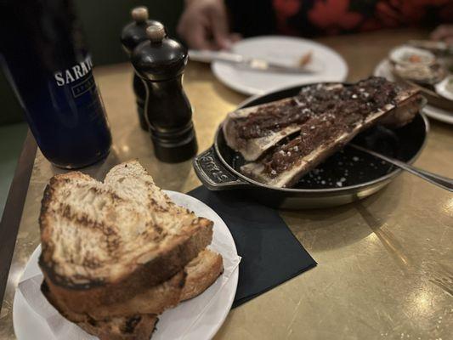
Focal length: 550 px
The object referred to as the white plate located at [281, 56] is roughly 16.7 cm long.
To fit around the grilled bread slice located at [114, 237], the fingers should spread 9.5 cm.
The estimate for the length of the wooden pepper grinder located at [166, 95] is 12.8 cm.
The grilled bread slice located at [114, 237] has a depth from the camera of 41.4 cm.
